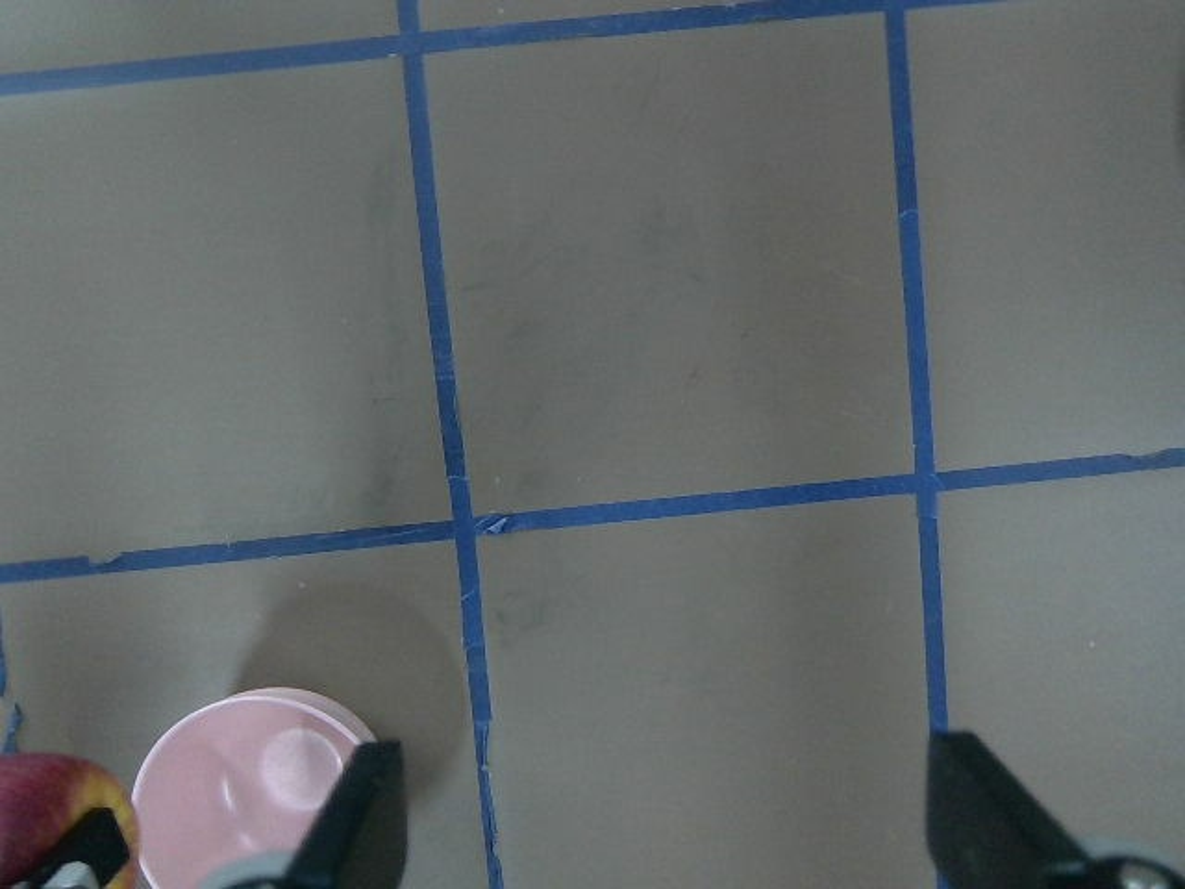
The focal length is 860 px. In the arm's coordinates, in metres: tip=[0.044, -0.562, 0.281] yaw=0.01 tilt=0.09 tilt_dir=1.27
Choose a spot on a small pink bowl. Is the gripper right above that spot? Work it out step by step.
Small pink bowl: pixel (232, 786)
Going straight down, the gripper lands at: (611, 552)
Offset right in the image ≈ -0.200 m
Offset up in the image ≈ -0.118 m
Image right, in the arm's axes = (cos(yaw), sin(yaw)) = (cos(0.01), sin(0.01)) = (1.000, 0.010)
Image up, in the arm's axes = (-sin(yaw), cos(yaw)) = (-0.010, 1.000)
Move = offset right × image right + offset up × image up = -0.200 × (1.000, 0.010) + (-0.118) × (-0.010, 1.000) = (-0.199, -0.120) m
New position = tip + move = (0.044, -0.562) + (-0.199, -0.120) = (-0.155, -0.682) m
Length of the move = √((-0.199)² + (-0.120)²) = 0.232 m
Lined up (within 0.02 m)? 0.232 ≥ 0.02, so no
